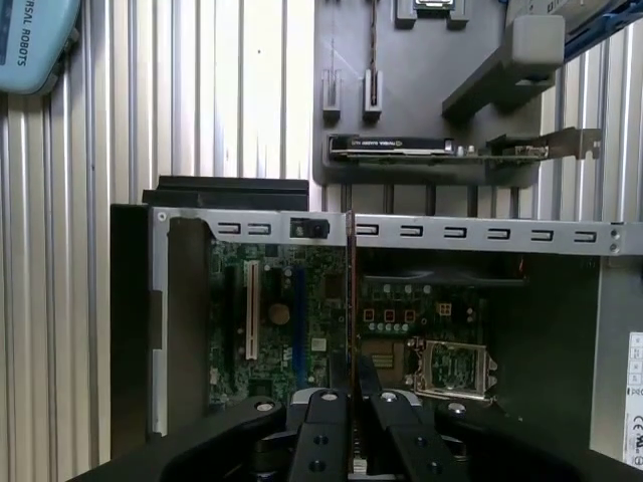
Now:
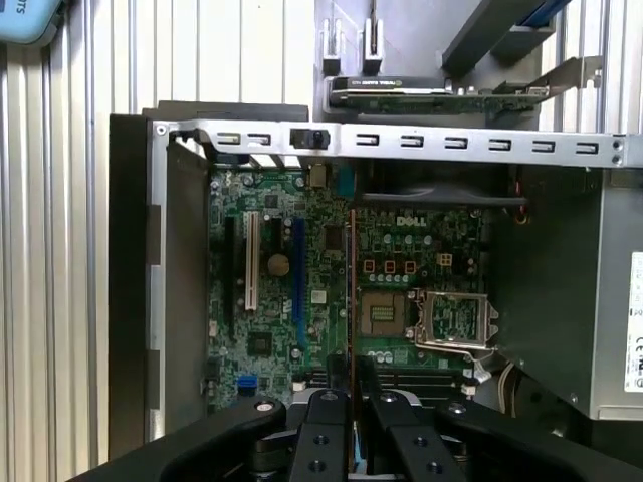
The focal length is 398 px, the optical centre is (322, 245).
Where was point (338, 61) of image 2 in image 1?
[337, 112]
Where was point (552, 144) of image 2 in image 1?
[550, 232]
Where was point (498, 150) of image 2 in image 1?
[497, 238]
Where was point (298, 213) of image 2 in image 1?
[299, 262]
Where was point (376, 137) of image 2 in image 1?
[375, 226]
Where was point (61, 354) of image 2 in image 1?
[63, 399]
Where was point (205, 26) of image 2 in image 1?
[205, 73]
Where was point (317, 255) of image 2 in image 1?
[318, 304]
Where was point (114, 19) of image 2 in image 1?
[114, 67]
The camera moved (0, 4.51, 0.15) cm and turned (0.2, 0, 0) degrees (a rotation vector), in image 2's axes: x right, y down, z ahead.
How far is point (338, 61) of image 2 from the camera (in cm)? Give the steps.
In image 1: (337, 112)
Lens distortion: small
Without the rotation = (337, 112) rotated by (-0.2, 0, 0) degrees = (337, 114)
Parallax in y = 114 - 61 = 53 px
Pixels from centre = 114 - 245 = -131 px
Depth = (focal length × move down - pixels from centre × move ahead) / parallax = (398 × 4.51 - (-131) × 0.15) / 53 = (1794.98 - (-19.65)) / 53 = 1814.63 / 53 = 34.2 cm
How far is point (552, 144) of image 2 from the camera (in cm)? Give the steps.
In image 1: (550, 232)
Lens distortion: small
Without the rotation = (550, 232) rotated by (-0.2, 0, 0) degrees = (550, 233)
Parallax in y = 233 - 144 = 89 px
Pixels from centre = 233 - 245 = -12 px
Depth = (focal length × move down - pixels from centre × move ahead) / parallax = (398 × 4.51 - (-12) × 0.15) / 89 = (1794.98 - (-1.8)) / 89 = 1796.78 / 89 = 20.2 cm
